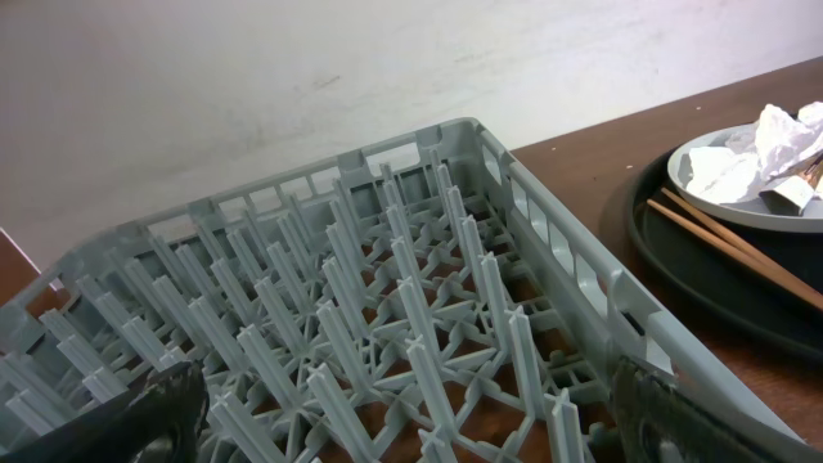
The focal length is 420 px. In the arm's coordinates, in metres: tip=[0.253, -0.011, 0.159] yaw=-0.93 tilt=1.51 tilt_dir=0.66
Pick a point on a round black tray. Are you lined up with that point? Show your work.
Round black tray: pixel (718, 284)
Spot straight below the gripper: below the image
Gap right in the image ≈ 0.185 m
Gap up in the image ≈ 0.178 m
Image right, in the arm's axes = (cos(yaw), sin(yaw)) = (cos(-0.93), sin(-0.93)) = (0.598, -0.802)
Image up, in the arm's axes = (-sin(yaw), cos(yaw)) = (0.802, 0.598)
Move = gap right * image right + gap up * image up = 0.185 * (0.598, -0.802) + 0.178 * (0.802, 0.598) = (0.253, -0.042) m
Target = tip + move = (0.253, -0.011) + (0.253, -0.042) = (0.506, -0.053) m
Distance to move = sqrt(0.253^2 + (-0.042)^2) = 0.256 m
Lined up (within 0.02 m)? 0.256 >= 0.02, so no
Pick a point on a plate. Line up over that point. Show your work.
Plate: pixel (750, 214)
Spot straight below the gripper: below the image
Gap right in the image ≈ 0.240 m
Gap up in the image ≈ 0.231 m
Image right, in the arm's axes = (cos(yaw), sin(yaw)) = (cos(-0.93), sin(-0.93)) = (0.598, -0.802)
Image up, in the arm's axes = (-sin(yaw), cos(yaw)) = (0.802, 0.598)
Move = gap right * image right + gap up * image up = 0.240 * (0.598, -0.802) + 0.231 * (0.802, 0.598) = (0.329, -0.054) m
Target = tip + move = (0.253, -0.011) + (0.329, -0.054) = (0.582, -0.065) m
Distance to move = sqrt(0.329^2 + (-0.054)^2) = 0.333 m
Already lined up (within 0.02 m)? 0.333 >= 0.02, so no
